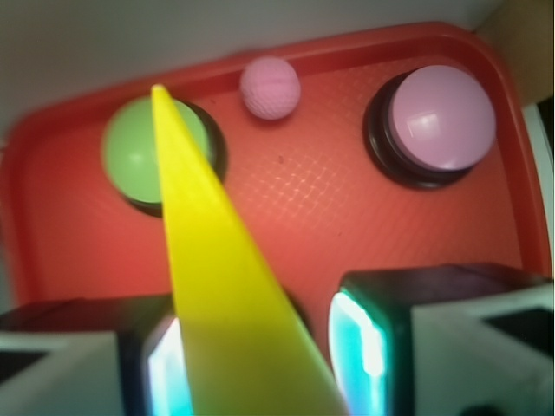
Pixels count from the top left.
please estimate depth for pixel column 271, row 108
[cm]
approximately 18.4 cm
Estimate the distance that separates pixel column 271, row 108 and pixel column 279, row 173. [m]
approximately 0.047 m
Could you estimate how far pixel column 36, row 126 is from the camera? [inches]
approximately 8.3 in
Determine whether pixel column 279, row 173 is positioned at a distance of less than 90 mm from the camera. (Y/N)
N
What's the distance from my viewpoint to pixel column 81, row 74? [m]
approximately 0.186 m
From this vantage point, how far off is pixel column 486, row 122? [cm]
approximately 17.3 cm
